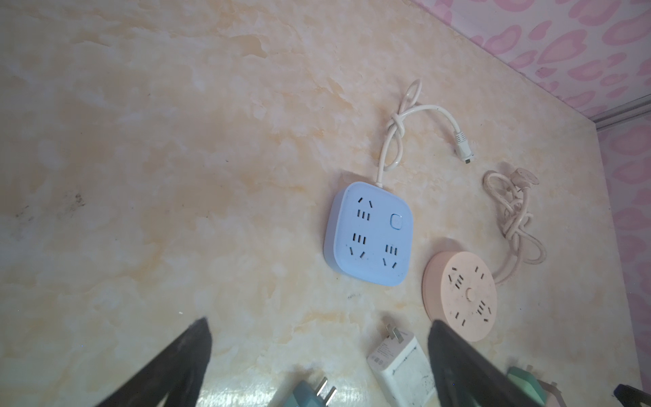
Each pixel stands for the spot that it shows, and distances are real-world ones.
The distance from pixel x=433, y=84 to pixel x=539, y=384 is 44cm.
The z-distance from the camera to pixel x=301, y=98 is 28cm.
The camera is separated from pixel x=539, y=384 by 32cm.
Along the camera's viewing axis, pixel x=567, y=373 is 36cm out.
